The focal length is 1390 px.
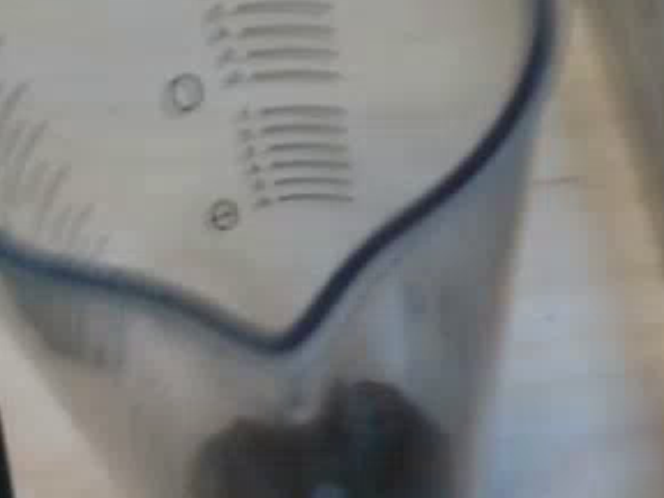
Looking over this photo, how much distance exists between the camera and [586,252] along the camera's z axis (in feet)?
0.728

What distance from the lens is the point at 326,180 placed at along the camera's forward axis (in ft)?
0.739

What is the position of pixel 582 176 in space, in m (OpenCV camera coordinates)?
(0.042, -0.012, 0.230)

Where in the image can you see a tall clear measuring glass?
(199, 210)

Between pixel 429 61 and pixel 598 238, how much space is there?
4.4 cm

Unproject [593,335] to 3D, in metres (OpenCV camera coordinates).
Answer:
(0.040, 0.013, 0.214)

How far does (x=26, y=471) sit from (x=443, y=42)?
9.8cm

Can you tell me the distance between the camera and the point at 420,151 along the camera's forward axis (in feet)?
0.759

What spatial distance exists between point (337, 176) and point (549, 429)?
0.053 meters

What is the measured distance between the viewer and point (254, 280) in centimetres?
22.1

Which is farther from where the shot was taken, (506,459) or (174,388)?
(506,459)

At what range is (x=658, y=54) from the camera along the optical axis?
19.8 cm

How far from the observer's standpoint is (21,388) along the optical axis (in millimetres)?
218

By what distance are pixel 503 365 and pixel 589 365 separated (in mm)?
14

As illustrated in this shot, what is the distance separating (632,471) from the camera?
0.663 feet

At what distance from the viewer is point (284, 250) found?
223 millimetres

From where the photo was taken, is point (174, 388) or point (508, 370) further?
point (508, 370)
